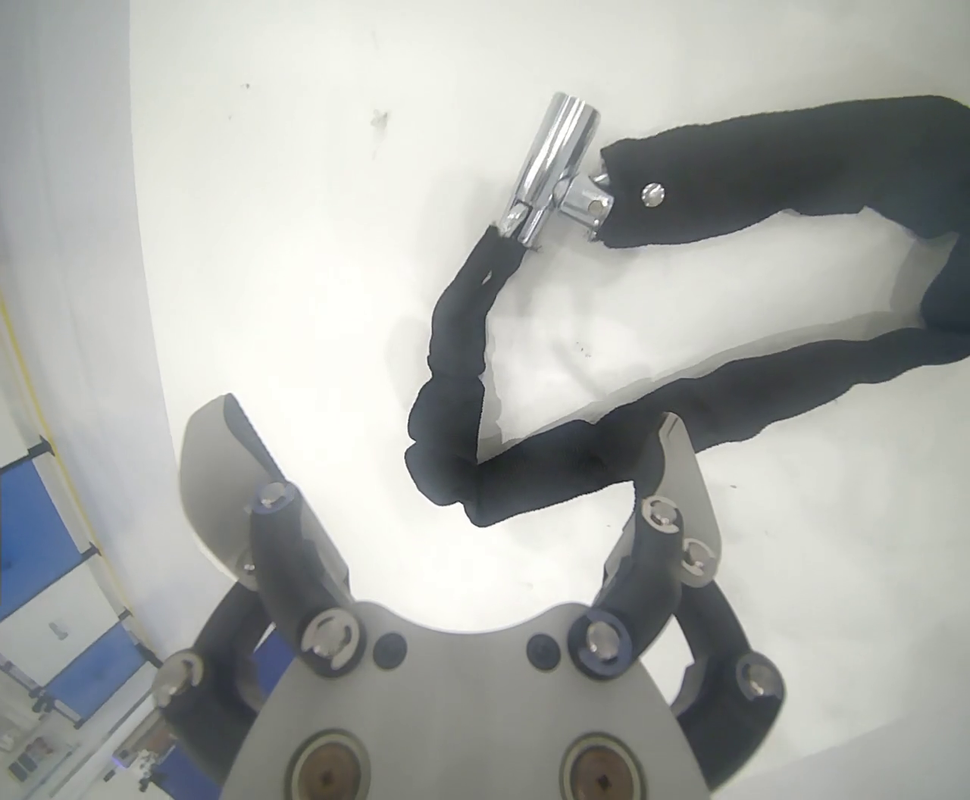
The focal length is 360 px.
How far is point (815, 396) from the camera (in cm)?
12.6
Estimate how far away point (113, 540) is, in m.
2.830
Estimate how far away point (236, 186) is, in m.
0.201
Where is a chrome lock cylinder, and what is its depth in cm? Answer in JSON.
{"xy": [558, 170], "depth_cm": 13.1}
